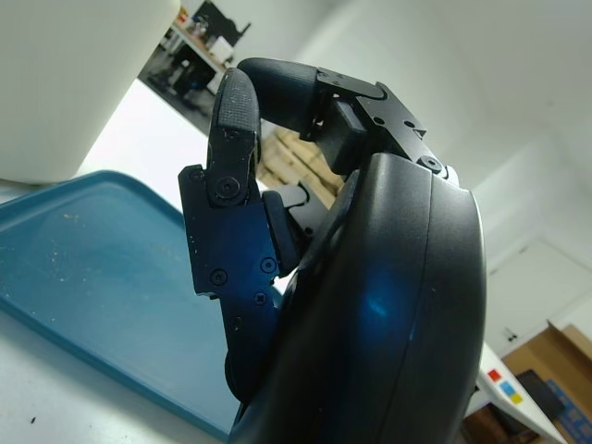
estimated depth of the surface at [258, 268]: 0.071 m
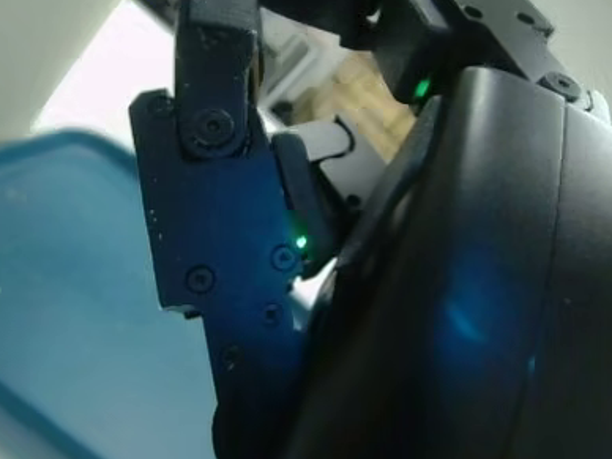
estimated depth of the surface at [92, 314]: 0.210 m
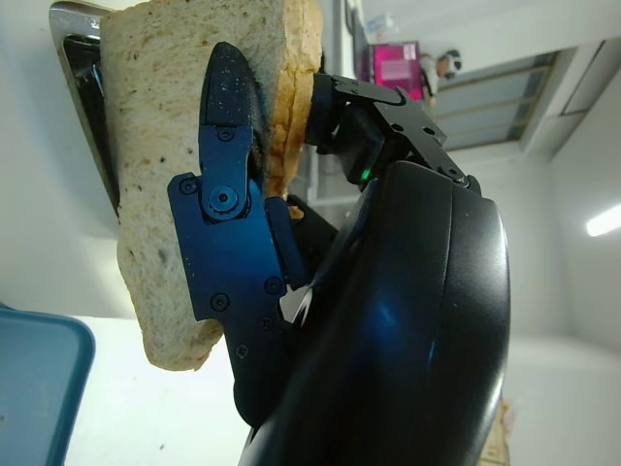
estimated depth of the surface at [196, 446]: 0.384 m
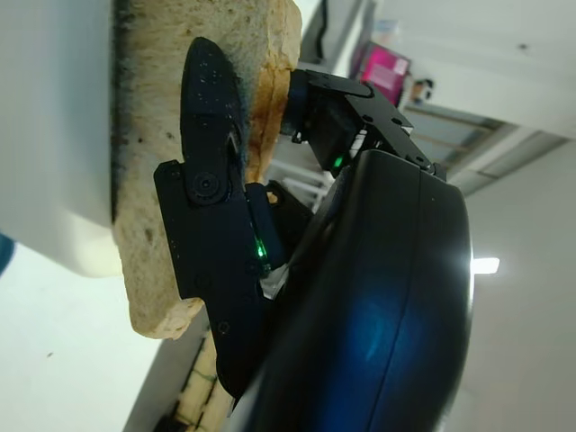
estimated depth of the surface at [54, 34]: 0.087 m
